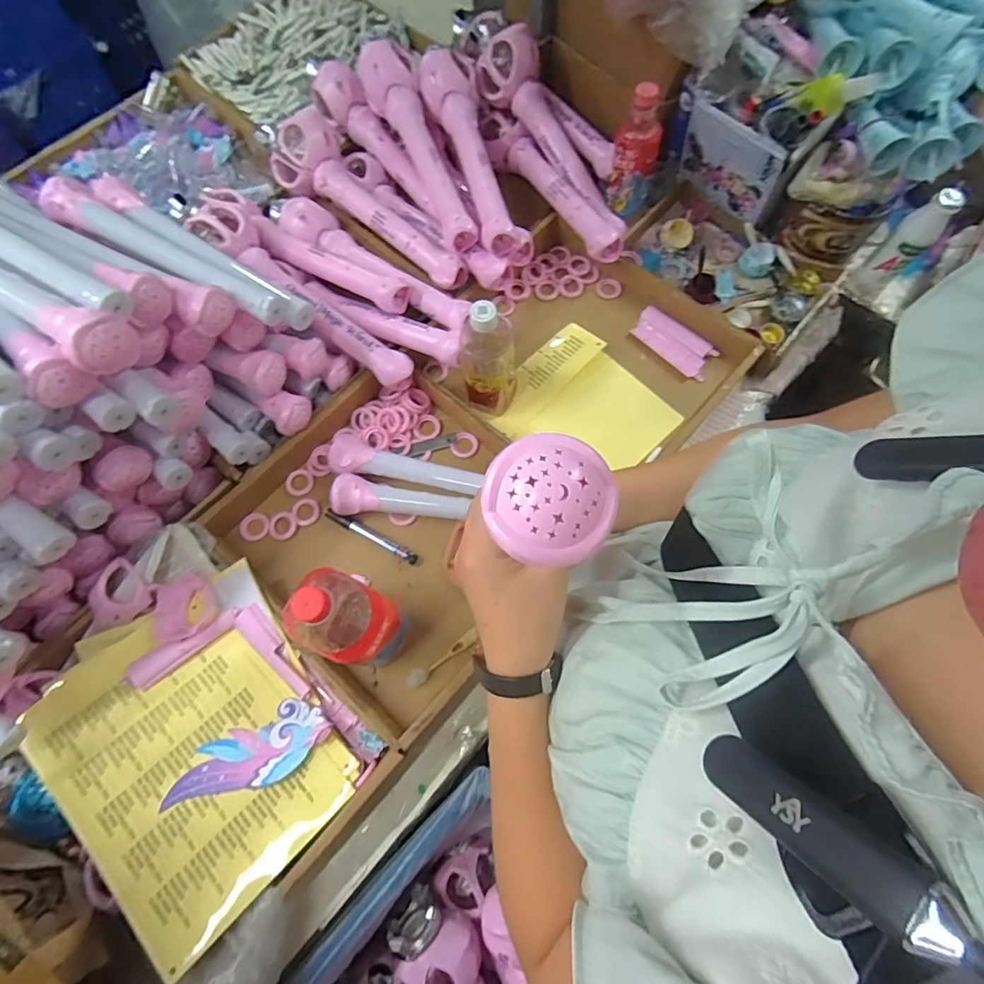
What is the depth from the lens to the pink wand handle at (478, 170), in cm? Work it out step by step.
Edge pixels: (431, 48), (518, 265)
Physical size parallel to the image plane ≈ 33.3 cm
Size in pixels = √((518 − 431)² + (265 − 48)²) = 234 px
Focal length ≈ 510 px
Distance from the camera = focal length × physical size / size in pixels = 510 × 33.3 / 234 = 72.6 cm
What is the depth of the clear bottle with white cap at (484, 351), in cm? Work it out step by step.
Edge pixels: (488, 300), (488, 413)
Physical size parallel to the image plane ≈ 14.5 cm
Size in pixels = 413 − 300 = 113 px
Distance from the camera = focal length × physical size / size in pixels = 510 × 14.5 / 113 = 65.4 cm
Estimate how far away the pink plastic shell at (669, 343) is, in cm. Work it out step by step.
Edge pixels: (639, 316), (704, 365)
Physical size parallel to the image plane ≈ 12.2 cm
Size in pixels = √((704 − 639)² + (365 − 316)²) = 81 px
Distance from the camera = focal length × physical size / size in pixels = 510 × 12.2 / 81 = 76.8 cm
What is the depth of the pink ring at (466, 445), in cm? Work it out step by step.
Edge pixels: (449, 447), (479, 447)
Physical size parallel to the image plane ≈ 4.3 cm
Size in pixels = 479 − 449 = 30 px
Distance from the camera = focal length × physical size / size in pixels = 510 × 4.3 / 30 = 73.1 cm
